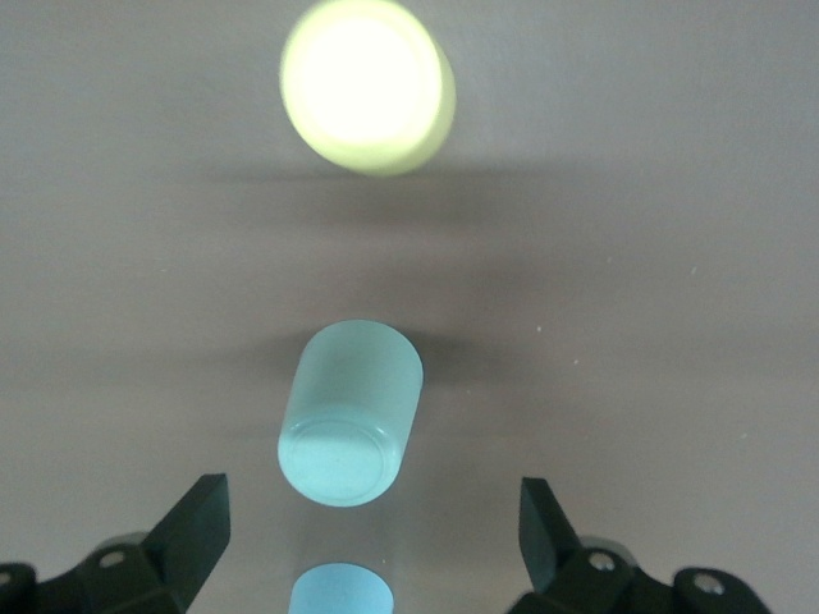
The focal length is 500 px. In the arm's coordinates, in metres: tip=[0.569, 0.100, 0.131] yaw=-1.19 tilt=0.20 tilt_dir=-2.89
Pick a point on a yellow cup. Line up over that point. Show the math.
Yellow cup: pixel (366, 83)
Spot straight below the gripper: (394, 365)
Error right in the image ≈ -0.004 m
Error up in the image ≈ 0.129 m
Image right, in the arm's axes = (cos(yaw), sin(yaw)) = (cos(-1.19), sin(-1.19)) = (0.372, -0.928)
Image up, in the arm's axes = (-sin(yaw), cos(yaw)) = (0.928, 0.372)
Move = error right * image right + error up * image up = -0.004 * (0.372, -0.928) + 0.129 * (0.928, 0.372) = (0.118, 0.052) m
Target = tip + move = (0.569, 0.100) + (0.118, 0.052) = (0.687, 0.152) m
Length of the move = sqrt(0.118^2 + 0.052^2) = 0.129 m
Lined up before moving (within 0.02 m)? 0.129 >= 0.02, so no
